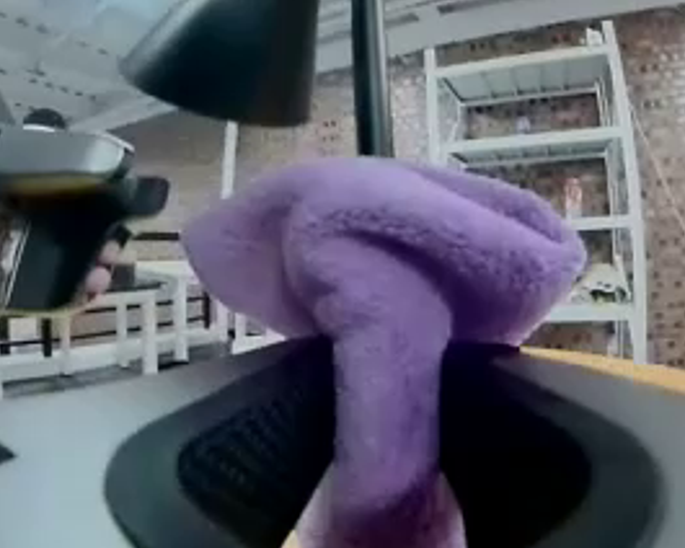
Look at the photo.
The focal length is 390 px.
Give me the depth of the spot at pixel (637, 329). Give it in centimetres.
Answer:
145.1
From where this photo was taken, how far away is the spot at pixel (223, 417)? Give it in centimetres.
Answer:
7.9
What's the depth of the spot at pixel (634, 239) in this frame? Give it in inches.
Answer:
55.8
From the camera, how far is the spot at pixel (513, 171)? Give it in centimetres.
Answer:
220.3
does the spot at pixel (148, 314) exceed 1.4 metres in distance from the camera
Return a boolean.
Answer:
true
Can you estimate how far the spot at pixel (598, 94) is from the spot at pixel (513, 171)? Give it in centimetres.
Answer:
71.9
